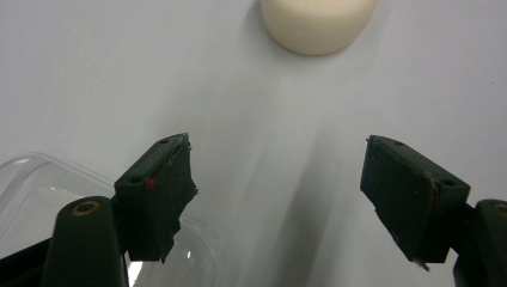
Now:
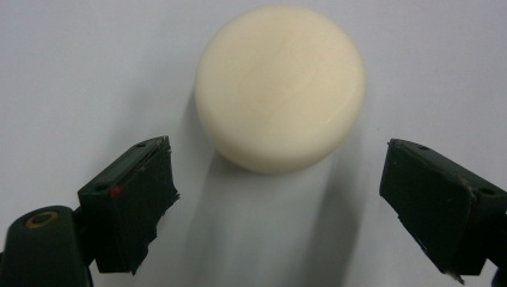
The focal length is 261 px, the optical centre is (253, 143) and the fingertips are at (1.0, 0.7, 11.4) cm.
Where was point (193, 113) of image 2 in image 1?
[256, 9]
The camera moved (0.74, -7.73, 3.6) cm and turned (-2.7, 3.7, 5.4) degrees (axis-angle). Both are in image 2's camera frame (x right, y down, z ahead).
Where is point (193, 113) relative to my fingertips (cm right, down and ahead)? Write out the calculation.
In image 1: (256, 9)
Lens distortion: small
With the camera's turn undone = (256, 9) rotated by (2.7, -3.7, -5.4) degrees = (225, -6)
Disparity in y = -6 − 113 = -119 px
Pixels from centre = -6 − 143 = -149 px
Depth = (focal length × move down − pixels from centre × move ahead) / disparity = (261 × (-7.73) − (-149) × 3.6) / (-119) = (-2017.53 − (-536.4)) / (-119) = -1481.13 / (-119) = 12.4 cm
Right of the camera = (x − centre x) × depth / focal length = (193 − 253) × 12.4 / 261 = -2.9 cm
Down from the camera = (y − centre y) × depth / focal length = (113 − 143) × 12.4 / 261 = -1.4 cm
From the fingertips = (right, down, depth) − fingertips = (-2.9, -1.4, 12.4) − (1.0, 0.7, 11.4) = (-3.9, -2.1, 1.0) cm
If I closed now, would that point be between the fingertips? no
